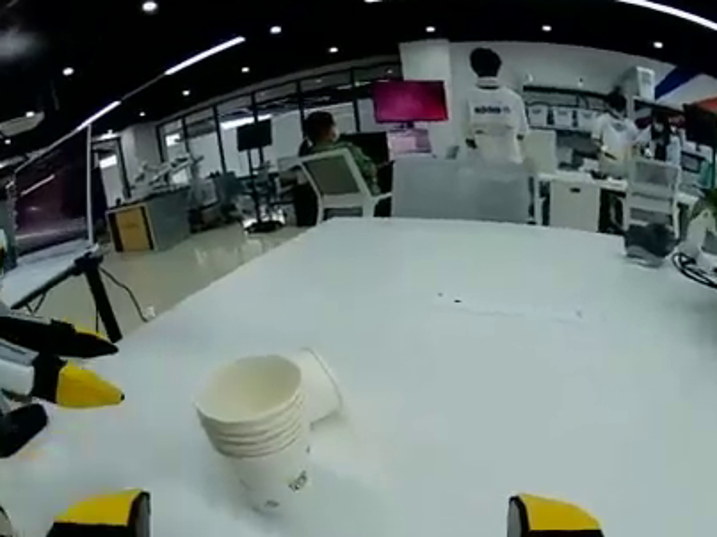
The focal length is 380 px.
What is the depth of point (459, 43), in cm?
350.7
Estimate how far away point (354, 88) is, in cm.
442.8
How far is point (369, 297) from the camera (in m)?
0.629
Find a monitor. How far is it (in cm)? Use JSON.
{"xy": [397, 100], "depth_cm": 250.3}
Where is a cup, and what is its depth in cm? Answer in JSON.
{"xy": [317, 381], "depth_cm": 33.7}
